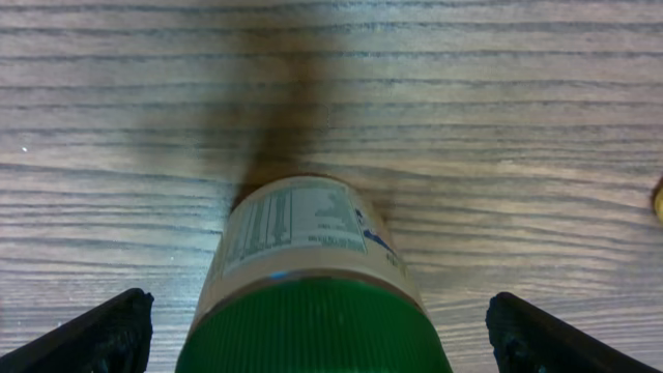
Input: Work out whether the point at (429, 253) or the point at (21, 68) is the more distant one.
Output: The point at (429, 253)
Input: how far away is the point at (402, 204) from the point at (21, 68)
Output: 139 mm
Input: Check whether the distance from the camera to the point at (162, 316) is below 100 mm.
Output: No
